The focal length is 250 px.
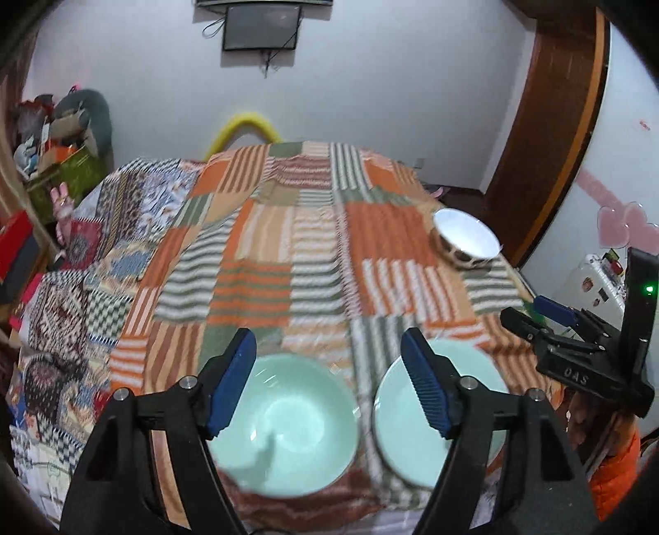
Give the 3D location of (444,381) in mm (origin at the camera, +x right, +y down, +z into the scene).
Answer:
(41, 41, 77)

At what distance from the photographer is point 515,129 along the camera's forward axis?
1.499 meters

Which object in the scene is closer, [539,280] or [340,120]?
[539,280]

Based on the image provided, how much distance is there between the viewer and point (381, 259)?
395 mm

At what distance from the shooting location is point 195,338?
28.7 centimetres

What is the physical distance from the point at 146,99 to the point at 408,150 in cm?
179.2

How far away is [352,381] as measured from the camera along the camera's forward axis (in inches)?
10.69

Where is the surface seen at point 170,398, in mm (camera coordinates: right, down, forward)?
(-54, 45, 64)

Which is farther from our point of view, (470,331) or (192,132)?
(192,132)

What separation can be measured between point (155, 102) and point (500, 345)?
1755mm

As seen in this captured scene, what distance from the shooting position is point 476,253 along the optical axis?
445 millimetres

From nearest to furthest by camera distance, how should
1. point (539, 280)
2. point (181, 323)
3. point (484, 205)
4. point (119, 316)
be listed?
1. point (181, 323)
2. point (119, 316)
3. point (539, 280)
4. point (484, 205)

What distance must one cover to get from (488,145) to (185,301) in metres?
2.451

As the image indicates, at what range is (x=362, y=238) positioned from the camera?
1.398ft

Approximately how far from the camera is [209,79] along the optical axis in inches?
38.89

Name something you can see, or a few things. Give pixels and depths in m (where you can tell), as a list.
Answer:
- white appliance (597, 284)
- mint green plate (416, 445): 0.215 m
- mint green bowl (288, 424): 0.231 m
- patchwork striped cloth (288, 255): 0.405 m
- wooden door (548, 124)
- patterned bed cover (82, 268)

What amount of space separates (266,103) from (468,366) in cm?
151.2

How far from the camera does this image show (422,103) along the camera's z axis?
1400 mm
